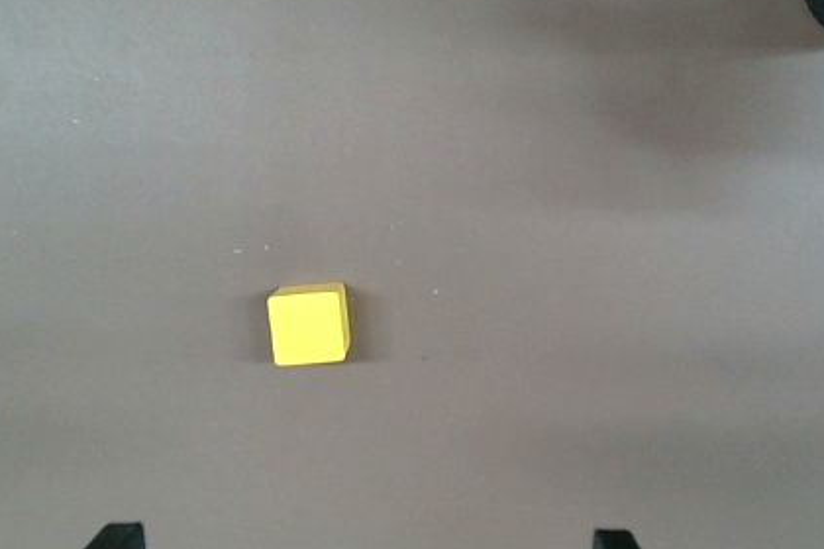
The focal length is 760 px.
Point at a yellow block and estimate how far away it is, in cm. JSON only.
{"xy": [310, 328], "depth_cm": 52.5}
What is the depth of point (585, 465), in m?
0.595
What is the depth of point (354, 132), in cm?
55.8
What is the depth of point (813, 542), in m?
0.607
